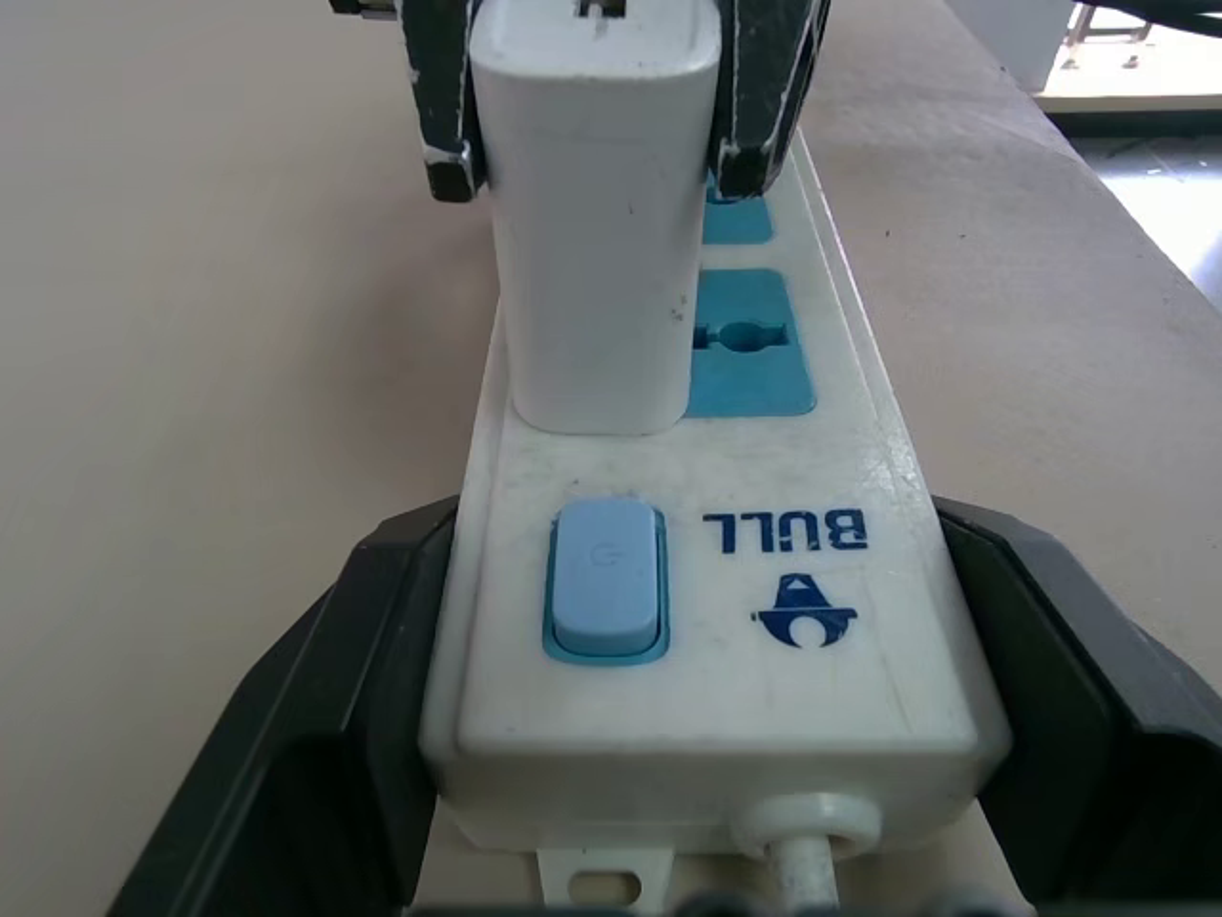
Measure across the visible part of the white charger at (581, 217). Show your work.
Real span ≈ 2.1 cm
Opposite edges: (493, 217), (701, 217)
Span in the image = 701 - 493 = 208 px
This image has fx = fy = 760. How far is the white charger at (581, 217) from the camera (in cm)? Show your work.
Distance = focal length · real span / span in the image = 760 · 2.1 / 208 = 7.7 cm
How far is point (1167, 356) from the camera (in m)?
0.156
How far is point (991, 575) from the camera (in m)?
0.080
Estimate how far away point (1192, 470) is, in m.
0.136
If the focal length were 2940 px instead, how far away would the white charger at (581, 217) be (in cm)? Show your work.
Distance = focal length · real span / span in the image = 2940 · 2.1 / 208 = 29.7 cm
